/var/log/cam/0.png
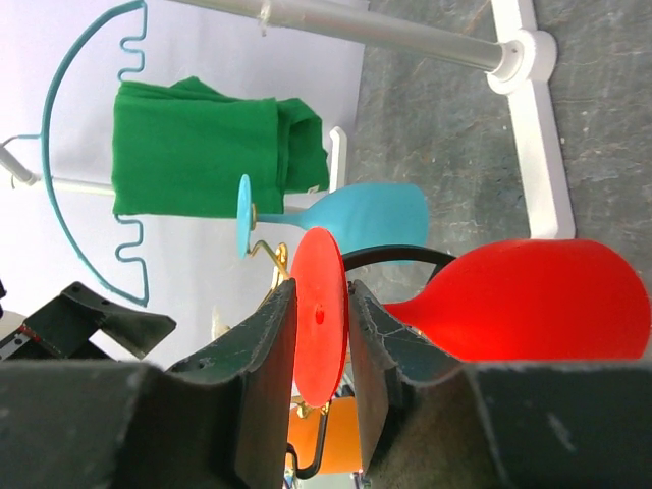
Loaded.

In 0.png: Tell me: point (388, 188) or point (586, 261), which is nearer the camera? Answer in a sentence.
Between point (388, 188) and point (586, 261), the one more in the foreground is point (586, 261).
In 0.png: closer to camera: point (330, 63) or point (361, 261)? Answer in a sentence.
The nearer to the camera, of point (330, 63) and point (361, 261), is point (361, 261).
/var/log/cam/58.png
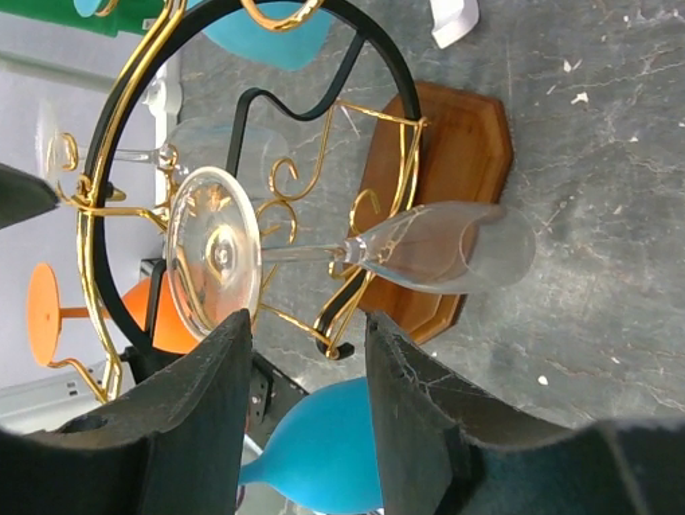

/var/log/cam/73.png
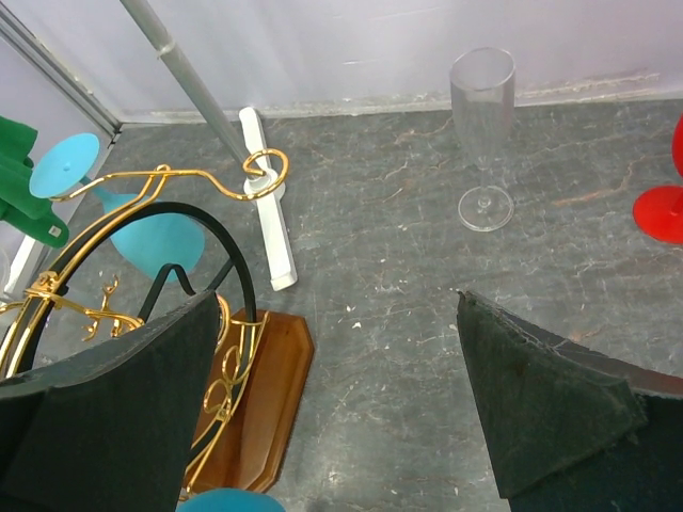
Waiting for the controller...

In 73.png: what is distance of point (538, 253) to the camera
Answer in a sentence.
In camera coordinates, point (538, 253) has a depth of 18.7 in.
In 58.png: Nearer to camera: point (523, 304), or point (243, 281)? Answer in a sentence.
Of point (523, 304) and point (243, 281), the one in front from the camera's view is point (243, 281).
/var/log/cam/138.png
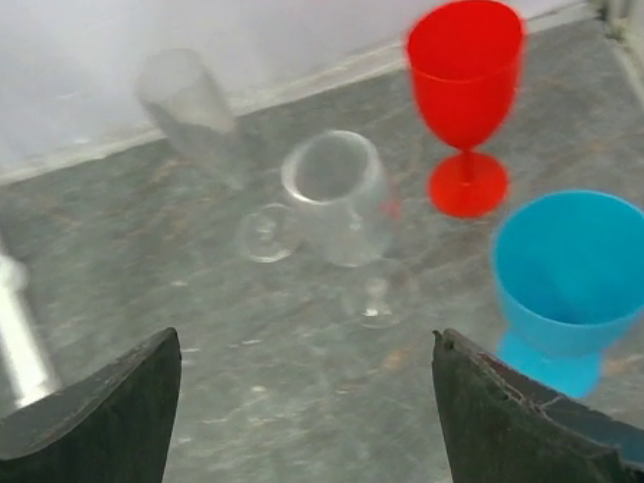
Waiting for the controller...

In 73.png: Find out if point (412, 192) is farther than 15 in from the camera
Yes
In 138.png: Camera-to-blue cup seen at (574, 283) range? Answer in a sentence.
The blue cup seen at (574, 283) appears at a camera distance of 14.7 in.
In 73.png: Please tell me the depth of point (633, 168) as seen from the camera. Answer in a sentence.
From the lens, point (633, 168) is about 19.3 in away.
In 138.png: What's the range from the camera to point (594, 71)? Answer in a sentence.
Point (594, 71) appears at a camera distance of 22.4 in.
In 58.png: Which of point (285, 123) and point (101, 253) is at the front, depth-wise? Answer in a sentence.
The nearer to the camera, of point (285, 123) and point (101, 253), is point (101, 253).
